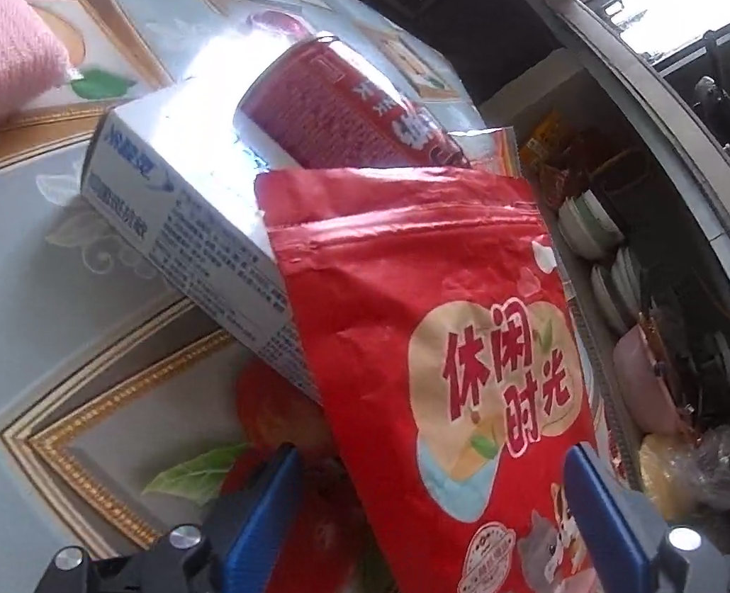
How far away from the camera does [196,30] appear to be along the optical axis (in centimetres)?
20.6

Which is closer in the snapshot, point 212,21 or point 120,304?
point 120,304

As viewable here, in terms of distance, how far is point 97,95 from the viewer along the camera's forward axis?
0.14 metres

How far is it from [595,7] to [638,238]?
85.2cm

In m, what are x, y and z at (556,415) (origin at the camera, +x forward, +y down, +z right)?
(0.155, 0.046, 0.075)

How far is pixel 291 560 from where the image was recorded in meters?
0.11

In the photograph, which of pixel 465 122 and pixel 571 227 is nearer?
pixel 465 122

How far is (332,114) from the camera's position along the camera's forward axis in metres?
0.14

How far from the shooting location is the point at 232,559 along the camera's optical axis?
0.222 feet

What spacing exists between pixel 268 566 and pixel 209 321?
7.7 centimetres

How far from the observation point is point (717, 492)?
1.640ft

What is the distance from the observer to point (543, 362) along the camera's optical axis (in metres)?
0.15

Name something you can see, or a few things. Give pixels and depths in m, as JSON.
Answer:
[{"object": "red can", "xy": [345, 107], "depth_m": 0.140}, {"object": "kitchen shelves", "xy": [643, 362], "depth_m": 0.680}, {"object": "white carton", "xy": [196, 220], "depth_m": 0.113}, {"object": "red snack bag", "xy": [451, 397], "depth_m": 0.116}]

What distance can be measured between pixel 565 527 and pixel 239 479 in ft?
0.40

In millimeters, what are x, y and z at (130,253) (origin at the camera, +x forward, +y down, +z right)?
(123, -15, -74)

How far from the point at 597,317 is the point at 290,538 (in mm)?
874

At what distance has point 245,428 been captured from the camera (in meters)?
0.12

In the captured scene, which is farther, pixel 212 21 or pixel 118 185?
pixel 212 21
